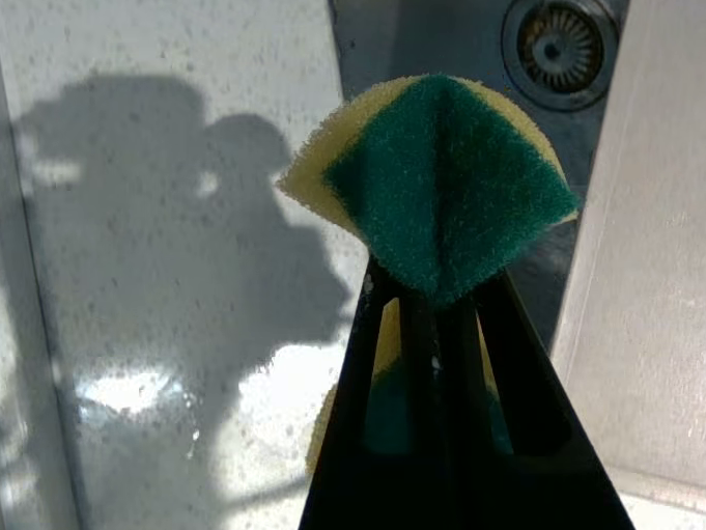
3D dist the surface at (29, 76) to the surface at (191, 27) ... 8.1 cm
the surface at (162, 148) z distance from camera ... 33.4 cm
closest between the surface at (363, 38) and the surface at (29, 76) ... The surface at (29, 76)
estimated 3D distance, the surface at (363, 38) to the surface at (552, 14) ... 18.3 cm
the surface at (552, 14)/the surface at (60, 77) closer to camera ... The surface at (60, 77)
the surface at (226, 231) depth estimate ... 33.6 cm
